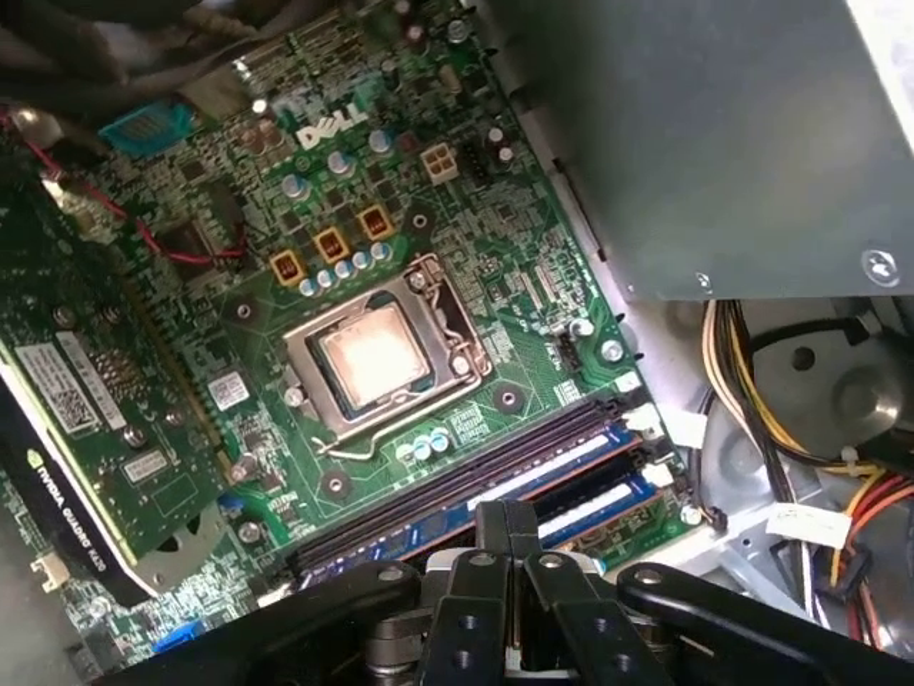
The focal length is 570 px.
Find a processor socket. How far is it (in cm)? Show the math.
Location: (394, 353)
Endpoints: (306, 395), (466, 313)
Size in pixels = sqrt((466 - 306)^2 + (395 - 313)^2) = 180 px
Physical size: about 6.8 cm
Depth = focal length * physical size / size in pixels = 570 * 6.8 / 180 = 21.5 cm
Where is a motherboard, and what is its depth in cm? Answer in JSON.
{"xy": [316, 306], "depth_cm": 21.3}
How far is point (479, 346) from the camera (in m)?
0.213
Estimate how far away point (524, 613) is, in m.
0.117
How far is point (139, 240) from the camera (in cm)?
21.2
